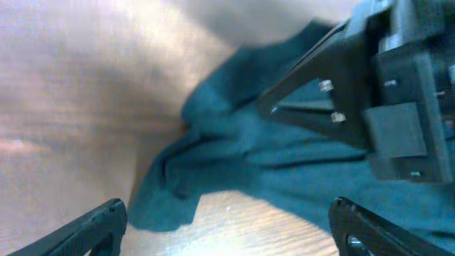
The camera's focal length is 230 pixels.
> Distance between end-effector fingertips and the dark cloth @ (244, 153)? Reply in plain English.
The dark cloth is 6.5 inches away.
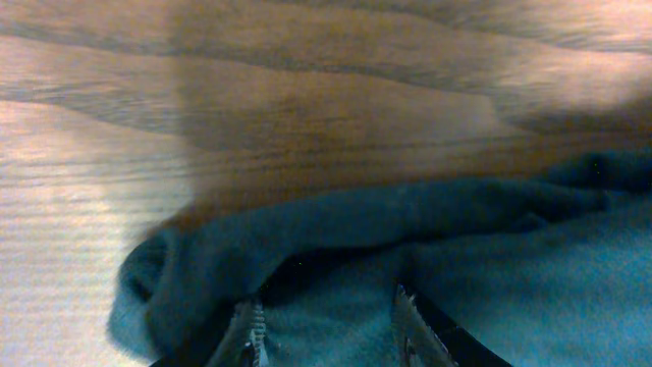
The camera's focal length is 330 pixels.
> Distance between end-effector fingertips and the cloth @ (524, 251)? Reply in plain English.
The cloth is 2.2 inches away.
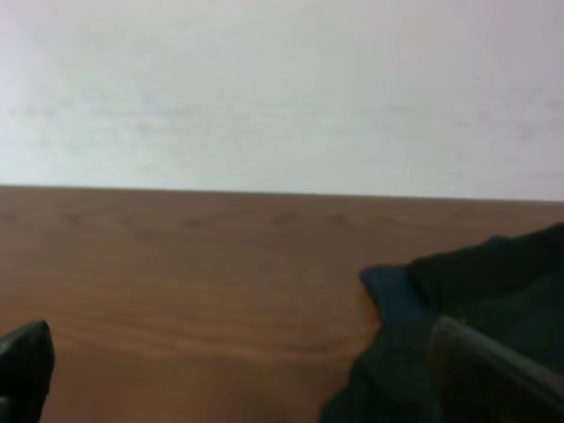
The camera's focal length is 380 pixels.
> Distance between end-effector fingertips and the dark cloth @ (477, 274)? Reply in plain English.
The dark cloth @ (477, 274) is 15.4 inches away.
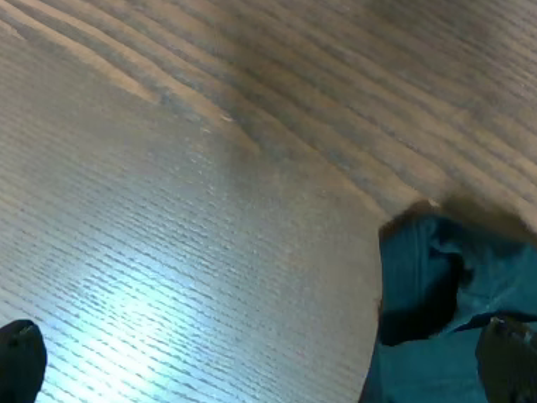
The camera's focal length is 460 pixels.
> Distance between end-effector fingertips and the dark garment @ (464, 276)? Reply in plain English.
The dark garment is 6.2 inches away.
